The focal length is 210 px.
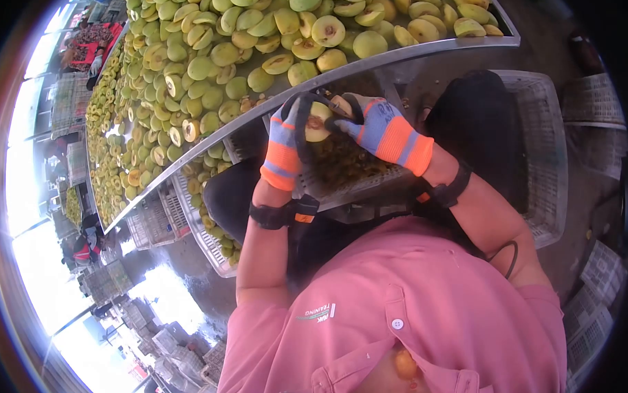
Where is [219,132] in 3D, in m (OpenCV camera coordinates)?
(-0.204, -0.139, 0.412)

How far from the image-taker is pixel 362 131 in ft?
0.863

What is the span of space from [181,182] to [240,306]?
0.707m

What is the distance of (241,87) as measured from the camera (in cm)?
40.1

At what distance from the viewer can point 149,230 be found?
103.7 cm

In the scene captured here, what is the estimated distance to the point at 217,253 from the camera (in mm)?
814

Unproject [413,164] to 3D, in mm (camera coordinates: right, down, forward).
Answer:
(126, -42, 247)

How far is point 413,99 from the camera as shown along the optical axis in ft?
2.188

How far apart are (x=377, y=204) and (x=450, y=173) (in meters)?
0.555

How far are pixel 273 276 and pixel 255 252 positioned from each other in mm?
65

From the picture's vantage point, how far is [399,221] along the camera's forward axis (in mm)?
354

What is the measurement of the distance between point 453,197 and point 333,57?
0.985 feet

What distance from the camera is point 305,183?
2.161ft

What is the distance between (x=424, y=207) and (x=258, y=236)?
0.291 metres

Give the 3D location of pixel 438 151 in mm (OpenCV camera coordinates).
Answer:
(164, -61, 242)

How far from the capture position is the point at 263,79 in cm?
37.7

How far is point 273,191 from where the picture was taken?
288mm
